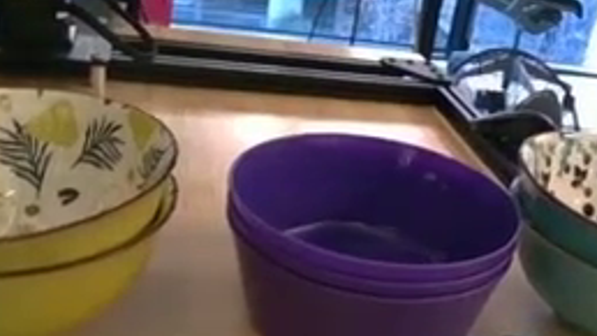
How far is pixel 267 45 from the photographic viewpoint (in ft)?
2.679

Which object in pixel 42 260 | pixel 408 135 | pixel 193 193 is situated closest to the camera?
pixel 42 260

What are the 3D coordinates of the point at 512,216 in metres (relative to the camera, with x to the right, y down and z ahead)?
(0.086, 0.019, 0.291)

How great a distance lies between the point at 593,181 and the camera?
0.364 meters

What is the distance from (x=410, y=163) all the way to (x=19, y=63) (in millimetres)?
408

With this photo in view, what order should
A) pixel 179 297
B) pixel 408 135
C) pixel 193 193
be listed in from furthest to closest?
pixel 408 135 > pixel 193 193 > pixel 179 297

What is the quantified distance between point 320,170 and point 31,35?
390 millimetres

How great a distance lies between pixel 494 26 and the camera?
3.299 m

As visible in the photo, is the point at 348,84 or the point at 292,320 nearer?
the point at 292,320

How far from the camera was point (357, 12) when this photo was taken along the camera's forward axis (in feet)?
11.276

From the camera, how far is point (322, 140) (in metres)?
0.345

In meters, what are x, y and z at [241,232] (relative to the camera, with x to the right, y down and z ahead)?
(-0.019, 0.024, 0.279)

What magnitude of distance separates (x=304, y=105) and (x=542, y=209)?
0.404 meters

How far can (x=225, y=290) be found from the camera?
1.088ft

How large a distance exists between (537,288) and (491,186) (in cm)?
5.2

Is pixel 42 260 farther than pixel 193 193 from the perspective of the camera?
No

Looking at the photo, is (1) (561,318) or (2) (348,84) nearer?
(1) (561,318)

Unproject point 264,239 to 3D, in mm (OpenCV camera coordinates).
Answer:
(-11, 26, 268)

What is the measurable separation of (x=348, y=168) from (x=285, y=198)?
0.107 ft

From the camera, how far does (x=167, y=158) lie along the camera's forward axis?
0.278 m

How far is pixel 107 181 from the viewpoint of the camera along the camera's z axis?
0.316 metres

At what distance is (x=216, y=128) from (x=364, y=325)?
1.209 ft

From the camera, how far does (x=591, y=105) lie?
10.873ft
